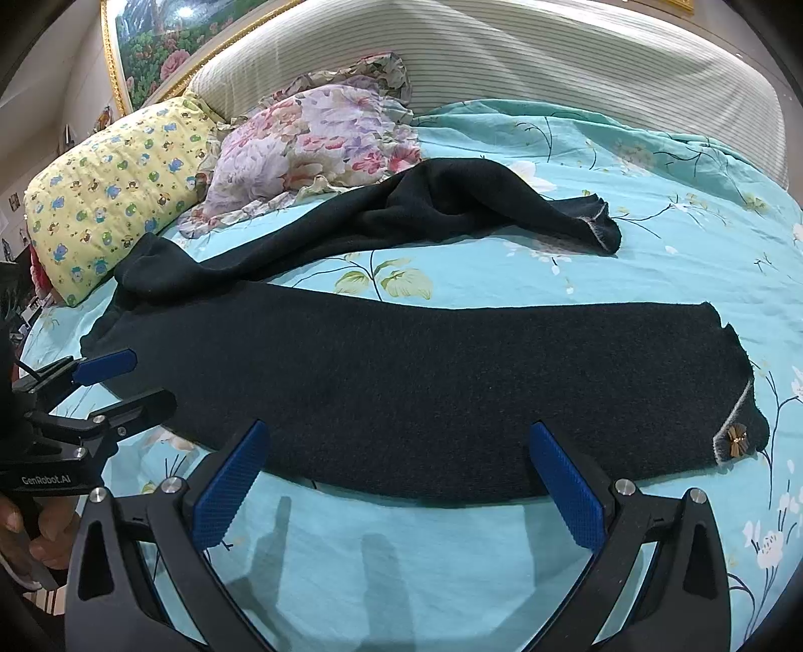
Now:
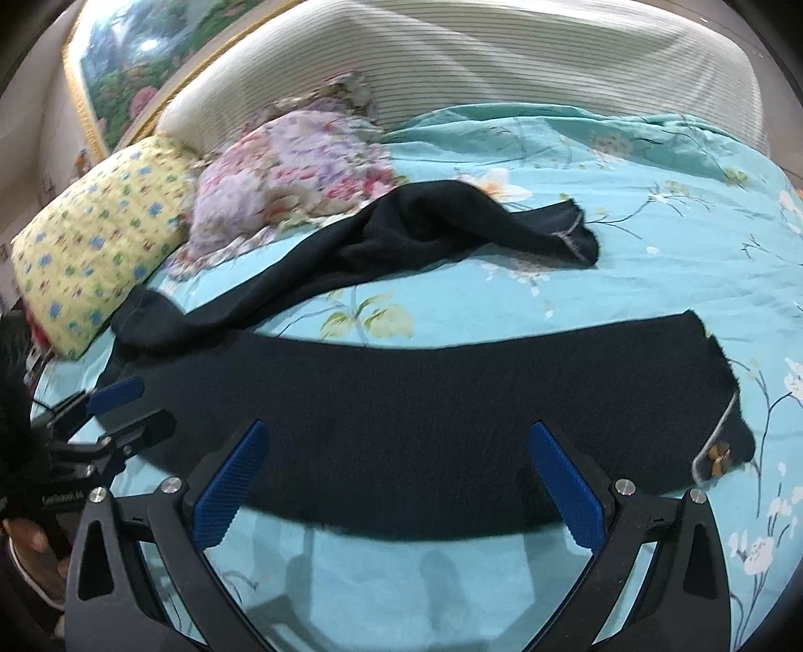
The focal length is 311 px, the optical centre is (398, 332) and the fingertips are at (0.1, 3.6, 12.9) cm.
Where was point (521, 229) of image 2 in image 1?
[546, 210]
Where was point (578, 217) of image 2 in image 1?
[602, 208]
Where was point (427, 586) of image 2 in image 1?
[425, 558]
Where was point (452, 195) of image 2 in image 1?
[483, 172]
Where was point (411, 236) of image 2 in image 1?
[436, 208]
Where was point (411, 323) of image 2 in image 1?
[429, 286]
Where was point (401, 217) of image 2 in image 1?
[428, 188]
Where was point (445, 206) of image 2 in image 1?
[474, 182]
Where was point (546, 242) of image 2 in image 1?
[570, 226]
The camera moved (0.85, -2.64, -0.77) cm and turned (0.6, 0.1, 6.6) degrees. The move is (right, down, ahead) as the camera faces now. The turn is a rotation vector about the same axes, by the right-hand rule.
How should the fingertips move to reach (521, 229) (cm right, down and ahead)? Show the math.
Match in image 1: (546, 210)
Lens distortion: too large to triangulate
Depth: about 22.7 cm
Right of the camera: about 9.9 cm
Down from the camera: about -8.3 cm
From the fingertips = (right, down, depth) - fingertips = (9.9, -8.3, 22.7) - (0.1, 3.6, 12.9) = (9.8, -11.9, 9.8) cm
Between the fingers? no
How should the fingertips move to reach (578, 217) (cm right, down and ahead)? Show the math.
Match in image 1: (602, 208)
Lens distortion: too large to triangulate
Depth: about 23.2 cm
Right of the camera: about 16.2 cm
Down from the camera: about -10.3 cm
From the fingertips = (right, down, depth) - fingertips = (16.2, -10.3, 23.2) - (0.1, 3.6, 12.9) = (16.1, -13.9, 10.3) cm
Between the fingers? no
